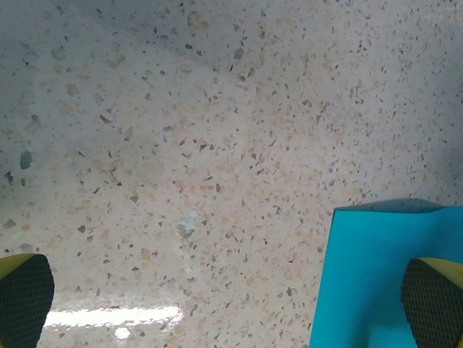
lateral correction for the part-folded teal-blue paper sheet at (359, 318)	0.079 metres to the right
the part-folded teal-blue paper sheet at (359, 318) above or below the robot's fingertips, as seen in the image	below
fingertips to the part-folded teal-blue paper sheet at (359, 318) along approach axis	0.079 metres
